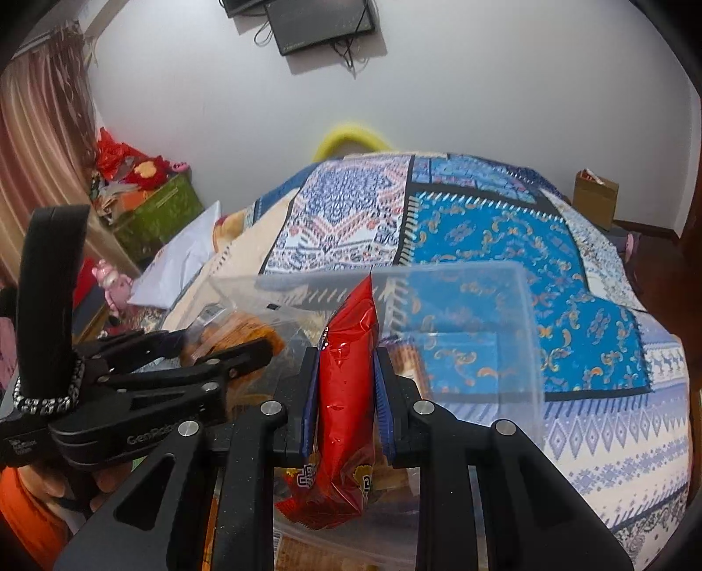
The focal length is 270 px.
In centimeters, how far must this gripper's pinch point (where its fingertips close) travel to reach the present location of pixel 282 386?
4.4

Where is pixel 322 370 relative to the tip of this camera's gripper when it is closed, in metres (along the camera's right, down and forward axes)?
(-0.009, -0.005, -0.024)

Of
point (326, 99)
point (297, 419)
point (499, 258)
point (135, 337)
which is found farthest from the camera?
point (326, 99)

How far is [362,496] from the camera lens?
0.265ft

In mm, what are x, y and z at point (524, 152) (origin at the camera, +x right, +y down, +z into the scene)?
(796, -608, 879)

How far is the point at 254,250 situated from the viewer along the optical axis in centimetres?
36.4

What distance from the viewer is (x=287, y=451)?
0.064 meters

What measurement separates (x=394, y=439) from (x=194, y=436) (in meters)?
0.057

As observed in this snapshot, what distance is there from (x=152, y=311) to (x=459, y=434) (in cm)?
86.5

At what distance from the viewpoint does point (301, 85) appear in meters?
0.918

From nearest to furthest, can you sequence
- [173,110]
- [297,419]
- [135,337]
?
1. [297,419]
2. [135,337]
3. [173,110]

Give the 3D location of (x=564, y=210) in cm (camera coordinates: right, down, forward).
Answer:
(33.3, -12.1, 29.3)

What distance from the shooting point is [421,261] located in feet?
0.883

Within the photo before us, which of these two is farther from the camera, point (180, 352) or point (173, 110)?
point (173, 110)

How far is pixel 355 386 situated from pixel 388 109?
116.4 centimetres

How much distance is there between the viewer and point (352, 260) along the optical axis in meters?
0.287

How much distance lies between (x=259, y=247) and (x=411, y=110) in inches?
37.90

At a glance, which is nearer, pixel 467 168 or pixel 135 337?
pixel 135 337

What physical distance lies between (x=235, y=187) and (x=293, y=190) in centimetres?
118.7

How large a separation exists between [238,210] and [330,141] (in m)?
0.739

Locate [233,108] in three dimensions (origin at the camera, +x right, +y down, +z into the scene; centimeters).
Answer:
(-53.6, -89.6, 103.0)

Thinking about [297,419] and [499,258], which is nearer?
[297,419]

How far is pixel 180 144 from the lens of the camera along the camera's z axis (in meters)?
1.210

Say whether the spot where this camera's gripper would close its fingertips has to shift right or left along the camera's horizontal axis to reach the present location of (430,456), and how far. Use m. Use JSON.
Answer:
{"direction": "right", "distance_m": 0.021}

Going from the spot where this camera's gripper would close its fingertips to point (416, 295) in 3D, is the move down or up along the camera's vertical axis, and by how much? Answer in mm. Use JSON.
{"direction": "up", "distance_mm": 33}

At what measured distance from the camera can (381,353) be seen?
111 mm

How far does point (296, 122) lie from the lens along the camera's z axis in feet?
3.466
